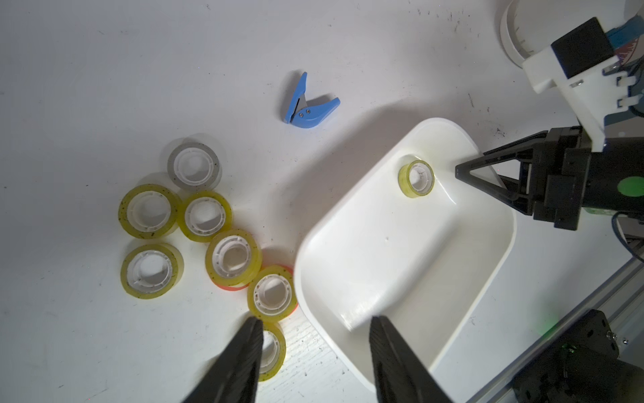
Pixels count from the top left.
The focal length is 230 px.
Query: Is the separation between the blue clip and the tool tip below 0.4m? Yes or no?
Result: Yes
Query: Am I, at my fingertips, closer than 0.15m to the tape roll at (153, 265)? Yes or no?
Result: No
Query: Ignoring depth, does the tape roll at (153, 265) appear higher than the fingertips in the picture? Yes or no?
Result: Yes
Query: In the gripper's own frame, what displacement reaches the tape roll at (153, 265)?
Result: Left 0.160m, down 0.065m, forward 0.105m
